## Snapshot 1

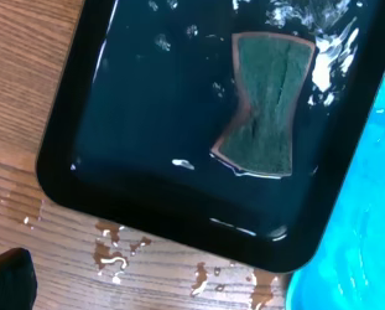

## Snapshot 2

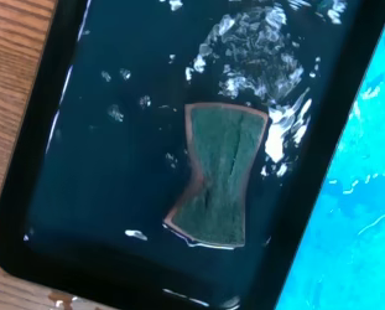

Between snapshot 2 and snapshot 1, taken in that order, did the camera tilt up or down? down
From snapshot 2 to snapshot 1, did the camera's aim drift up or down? down
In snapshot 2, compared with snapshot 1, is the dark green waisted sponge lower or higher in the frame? lower
